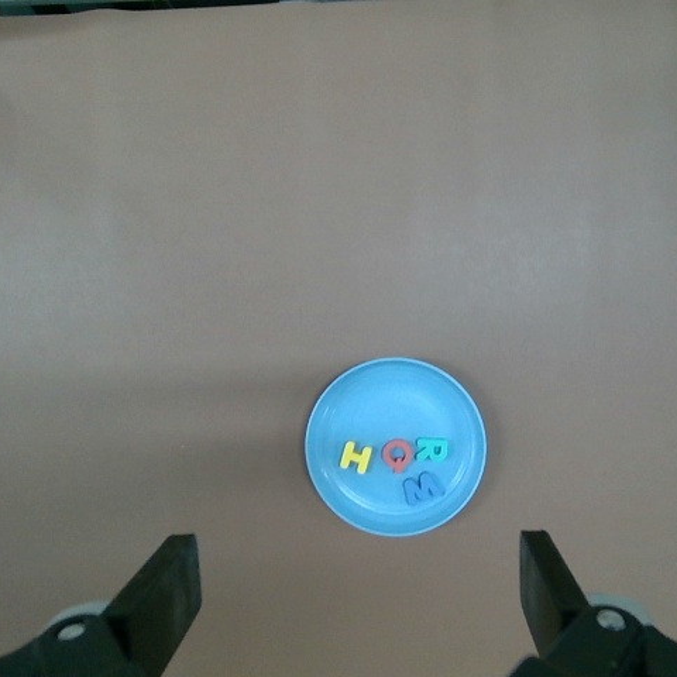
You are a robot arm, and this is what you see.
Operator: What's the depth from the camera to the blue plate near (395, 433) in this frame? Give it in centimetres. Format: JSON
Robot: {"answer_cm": 61.2}
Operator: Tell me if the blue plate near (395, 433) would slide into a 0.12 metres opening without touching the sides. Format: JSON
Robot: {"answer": false}
